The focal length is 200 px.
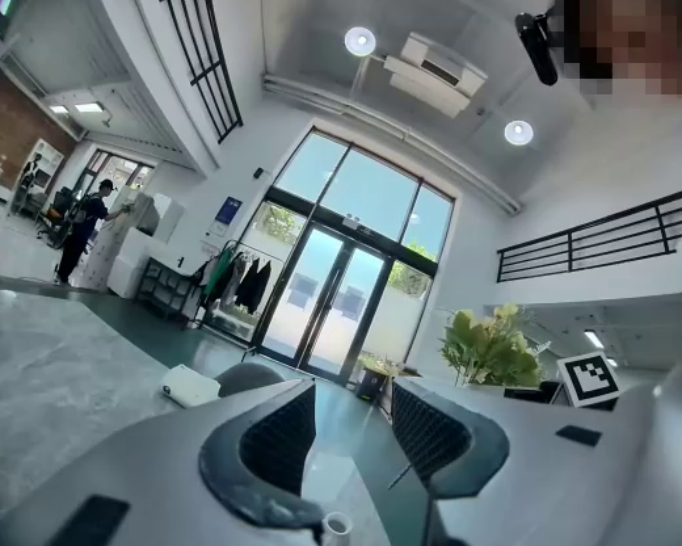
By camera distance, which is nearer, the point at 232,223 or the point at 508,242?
the point at 232,223

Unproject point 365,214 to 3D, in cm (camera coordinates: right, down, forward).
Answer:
(47.0, -116.1, 386.4)

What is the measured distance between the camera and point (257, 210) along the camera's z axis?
3.52m

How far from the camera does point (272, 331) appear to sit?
10.718 feet

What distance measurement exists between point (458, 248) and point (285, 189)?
12.114 ft

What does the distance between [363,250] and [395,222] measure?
91.9 centimetres

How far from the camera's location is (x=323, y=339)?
3367mm

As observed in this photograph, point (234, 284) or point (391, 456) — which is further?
point (234, 284)

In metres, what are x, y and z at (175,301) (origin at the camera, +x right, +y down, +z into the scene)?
(-2.584, 0.398, 2.618)

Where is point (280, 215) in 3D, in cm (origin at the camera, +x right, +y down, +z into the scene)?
(-112.4, -105.5, 357.8)

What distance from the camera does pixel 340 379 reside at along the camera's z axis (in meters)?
3.26

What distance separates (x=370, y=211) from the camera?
389.0cm

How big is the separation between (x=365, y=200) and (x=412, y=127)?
5.987 feet

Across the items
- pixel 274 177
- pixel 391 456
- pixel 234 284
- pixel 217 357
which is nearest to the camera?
pixel 391 456

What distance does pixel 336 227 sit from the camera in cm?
367.6

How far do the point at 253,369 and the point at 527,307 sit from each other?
463.0 centimetres

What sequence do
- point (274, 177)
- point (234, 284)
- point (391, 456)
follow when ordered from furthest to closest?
point (274, 177), point (234, 284), point (391, 456)

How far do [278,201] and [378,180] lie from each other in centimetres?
211.0

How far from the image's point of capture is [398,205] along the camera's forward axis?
402.3cm

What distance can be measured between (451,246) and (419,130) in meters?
2.71

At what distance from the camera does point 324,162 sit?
3.93 meters

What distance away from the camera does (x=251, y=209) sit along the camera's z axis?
10.706ft

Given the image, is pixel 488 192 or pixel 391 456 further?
pixel 488 192
